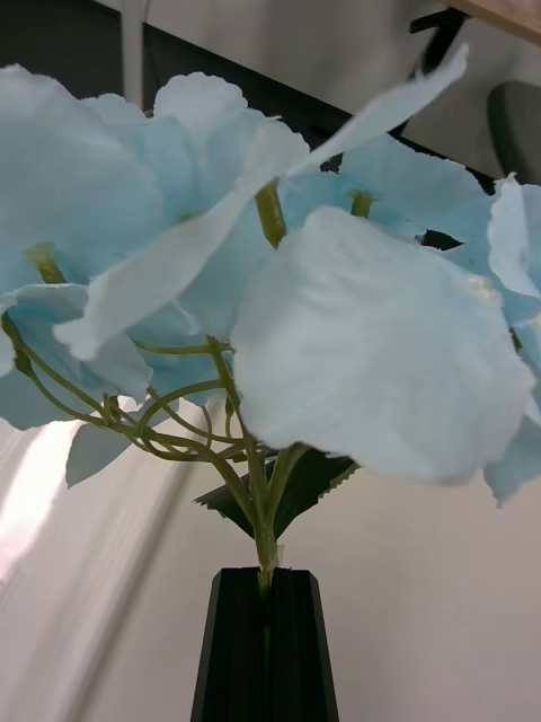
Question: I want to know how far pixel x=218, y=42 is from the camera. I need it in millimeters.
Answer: 1670 mm

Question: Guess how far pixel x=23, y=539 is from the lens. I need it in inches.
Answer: 12.1 in

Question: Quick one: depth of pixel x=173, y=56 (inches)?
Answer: 66.5 in

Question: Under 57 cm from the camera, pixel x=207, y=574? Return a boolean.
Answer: True

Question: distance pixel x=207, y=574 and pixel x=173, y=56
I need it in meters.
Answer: 1.930 m

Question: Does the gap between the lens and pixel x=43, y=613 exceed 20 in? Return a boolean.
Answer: False

